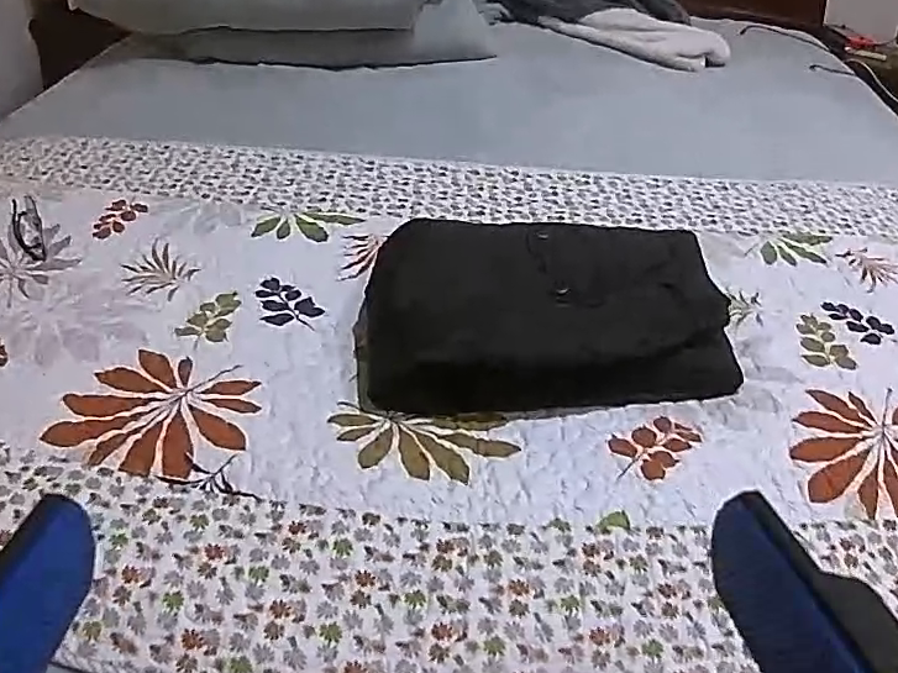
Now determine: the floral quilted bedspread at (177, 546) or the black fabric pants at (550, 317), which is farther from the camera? the black fabric pants
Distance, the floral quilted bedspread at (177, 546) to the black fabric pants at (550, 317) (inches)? around 14.0 inches
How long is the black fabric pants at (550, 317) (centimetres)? around 33.4 centimetres
